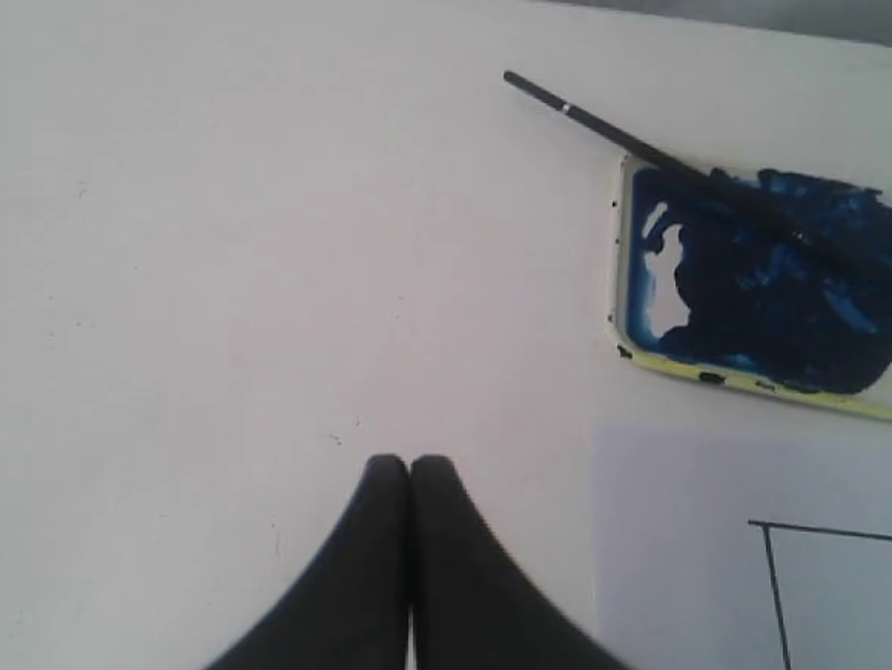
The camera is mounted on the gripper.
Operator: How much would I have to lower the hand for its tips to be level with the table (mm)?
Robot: 296 mm.
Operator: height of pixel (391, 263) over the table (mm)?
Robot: 0 mm.
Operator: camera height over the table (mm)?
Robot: 412 mm.
